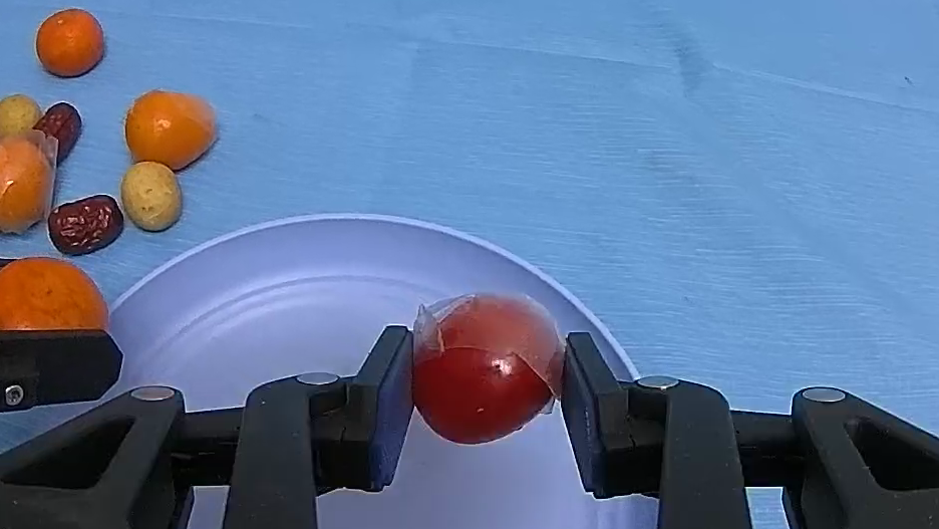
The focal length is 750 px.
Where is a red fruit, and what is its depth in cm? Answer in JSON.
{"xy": [487, 357], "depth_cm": 12.9}
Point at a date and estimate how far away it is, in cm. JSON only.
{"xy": [85, 226], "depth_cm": 27.1}
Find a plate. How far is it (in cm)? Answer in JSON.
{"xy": [281, 298], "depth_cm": 26.1}
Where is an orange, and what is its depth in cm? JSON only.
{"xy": [41, 294], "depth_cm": 16.5}
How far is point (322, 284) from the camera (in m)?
0.264
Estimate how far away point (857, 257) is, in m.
0.293
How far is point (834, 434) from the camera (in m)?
0.078
